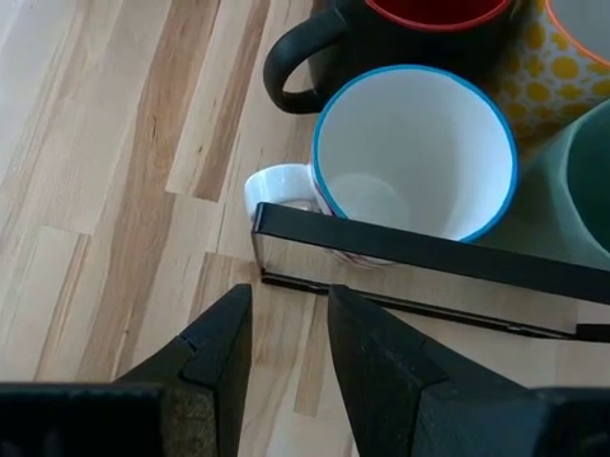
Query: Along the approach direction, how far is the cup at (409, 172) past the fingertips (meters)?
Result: Around 0.140 m.
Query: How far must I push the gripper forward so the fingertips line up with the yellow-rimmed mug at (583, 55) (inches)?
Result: Around 4.2 in.
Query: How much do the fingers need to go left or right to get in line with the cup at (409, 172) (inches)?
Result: 3.0 in to the right.
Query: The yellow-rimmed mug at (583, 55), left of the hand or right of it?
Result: Right.
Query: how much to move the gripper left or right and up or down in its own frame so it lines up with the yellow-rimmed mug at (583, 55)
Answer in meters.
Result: 0.139 m to the right; 0.068 m up.
